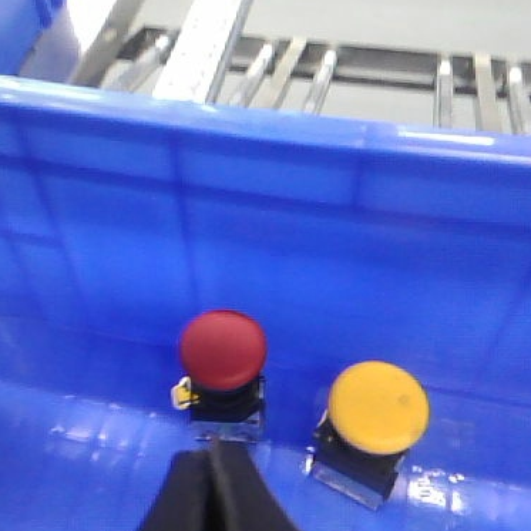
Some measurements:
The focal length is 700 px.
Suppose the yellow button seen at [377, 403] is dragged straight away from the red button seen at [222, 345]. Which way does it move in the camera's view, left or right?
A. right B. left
A
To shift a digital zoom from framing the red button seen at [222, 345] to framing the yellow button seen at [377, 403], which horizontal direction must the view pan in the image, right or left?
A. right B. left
A
